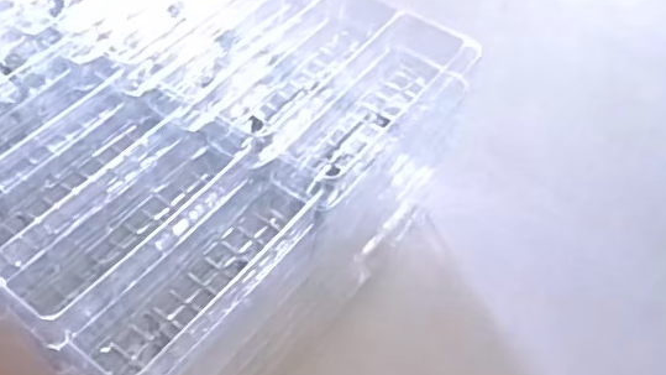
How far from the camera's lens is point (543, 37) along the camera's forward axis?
844 mm

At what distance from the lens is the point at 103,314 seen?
0.383m

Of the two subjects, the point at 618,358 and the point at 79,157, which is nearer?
the point at 79,157

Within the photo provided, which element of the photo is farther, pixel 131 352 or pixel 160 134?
pixel 160 134

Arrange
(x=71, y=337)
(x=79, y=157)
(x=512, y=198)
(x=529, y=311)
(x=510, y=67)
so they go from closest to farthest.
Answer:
(x=71, y=337)
(x=79, y=157)
(x=529, y=311)
(x=512, y=198)
(x=510, y=67)

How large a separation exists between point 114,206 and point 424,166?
0.804 feet

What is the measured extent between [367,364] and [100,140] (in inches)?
9.72

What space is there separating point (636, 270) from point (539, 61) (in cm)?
24.3

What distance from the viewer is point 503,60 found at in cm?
77.6

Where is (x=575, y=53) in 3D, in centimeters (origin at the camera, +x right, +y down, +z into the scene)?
(23.8, -13.6, 82.8)

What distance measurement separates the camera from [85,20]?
549 millimetres

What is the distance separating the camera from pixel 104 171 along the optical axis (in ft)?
1.489

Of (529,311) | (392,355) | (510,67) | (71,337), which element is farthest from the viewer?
(510,67)

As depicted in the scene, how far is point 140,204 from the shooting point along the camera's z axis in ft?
1.446

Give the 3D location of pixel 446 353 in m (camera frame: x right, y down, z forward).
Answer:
(0.079, 0.121, 0.570)

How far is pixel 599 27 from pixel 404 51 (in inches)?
15.16

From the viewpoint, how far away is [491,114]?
0.730 m

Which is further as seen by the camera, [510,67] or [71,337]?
[510,67]

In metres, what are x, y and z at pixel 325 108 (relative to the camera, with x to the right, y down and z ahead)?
(-0.007, -0.054, 0.520)

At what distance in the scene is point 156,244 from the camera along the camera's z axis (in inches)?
16.44

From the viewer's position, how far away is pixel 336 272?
0.531 meters

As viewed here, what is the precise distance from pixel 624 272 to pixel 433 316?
0.174m

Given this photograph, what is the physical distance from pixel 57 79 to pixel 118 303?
0.623 feet
